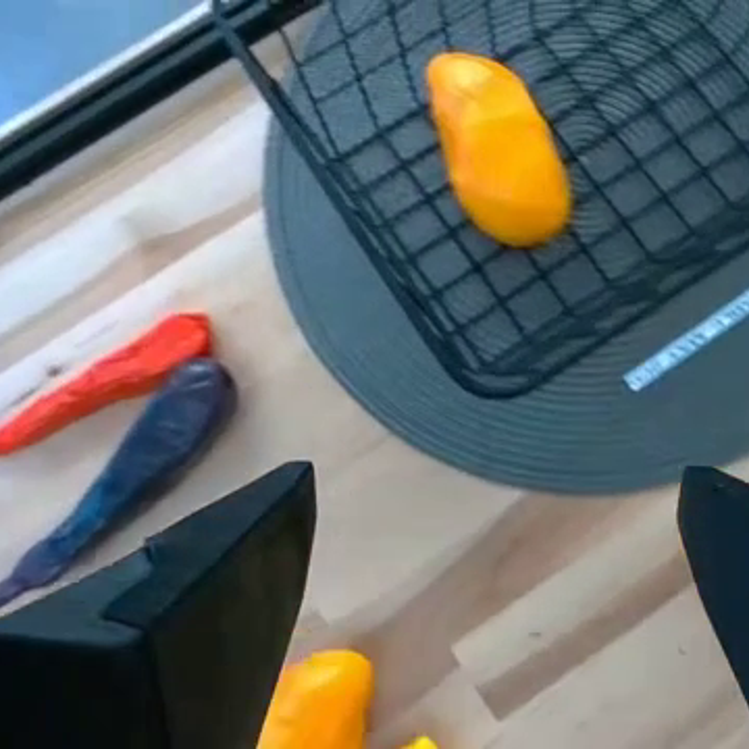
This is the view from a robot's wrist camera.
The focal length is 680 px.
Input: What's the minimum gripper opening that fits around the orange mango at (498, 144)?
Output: 56 millimetres
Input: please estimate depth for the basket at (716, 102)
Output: 397 millimetres
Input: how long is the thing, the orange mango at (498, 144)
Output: 108 millimetres
